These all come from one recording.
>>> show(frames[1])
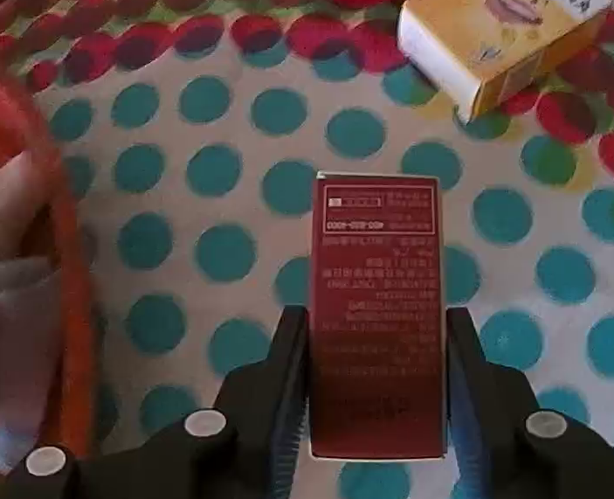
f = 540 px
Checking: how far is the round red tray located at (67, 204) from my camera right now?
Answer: It's roughly 0.175 meters from the lens.
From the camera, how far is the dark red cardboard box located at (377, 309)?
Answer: I'd say 0.105 meters.
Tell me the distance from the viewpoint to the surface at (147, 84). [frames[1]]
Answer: 0.235 meters from the camera.
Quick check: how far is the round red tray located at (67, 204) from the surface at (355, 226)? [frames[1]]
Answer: I get 0.116 meters.
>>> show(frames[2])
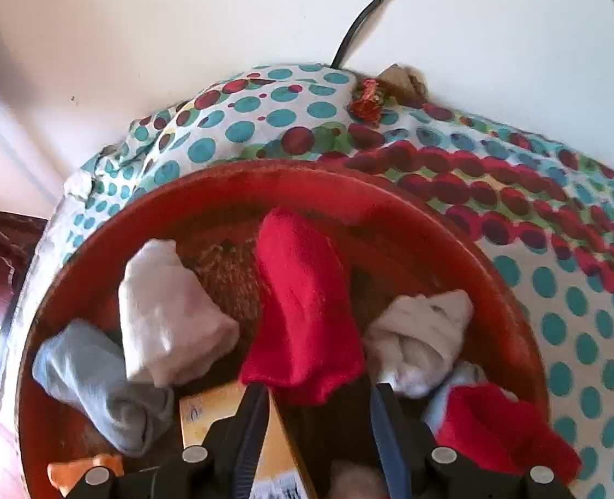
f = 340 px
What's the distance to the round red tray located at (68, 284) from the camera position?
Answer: 0.189 meters from the camera.
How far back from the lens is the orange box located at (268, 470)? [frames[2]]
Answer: 0.113 meters, roughly.
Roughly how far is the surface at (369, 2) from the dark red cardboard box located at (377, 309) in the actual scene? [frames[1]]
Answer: It's about 0.185 meters.
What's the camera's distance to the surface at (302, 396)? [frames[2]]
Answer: 0.142 meters, roughly.
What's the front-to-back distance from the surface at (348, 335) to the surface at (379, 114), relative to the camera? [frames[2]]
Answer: My estimate is 0.156 meters.
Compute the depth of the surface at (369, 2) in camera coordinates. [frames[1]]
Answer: Its depth is about 0.236 meters.
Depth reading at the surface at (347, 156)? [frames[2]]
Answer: 0.265 meters from the camera.
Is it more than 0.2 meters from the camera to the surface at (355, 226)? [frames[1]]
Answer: no
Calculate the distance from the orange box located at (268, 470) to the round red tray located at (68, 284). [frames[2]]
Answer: My estimate is 0.182 meters.
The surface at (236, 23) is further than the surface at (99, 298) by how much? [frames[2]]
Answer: It's 0.083 meters deeper.
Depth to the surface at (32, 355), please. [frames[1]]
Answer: Roughly 0.166 meters from the viewpoint.
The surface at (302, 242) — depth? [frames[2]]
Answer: The surface at (302, 242) sits about 0.156 meters away.
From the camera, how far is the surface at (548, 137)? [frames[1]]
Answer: Roughly 0.204 meters.
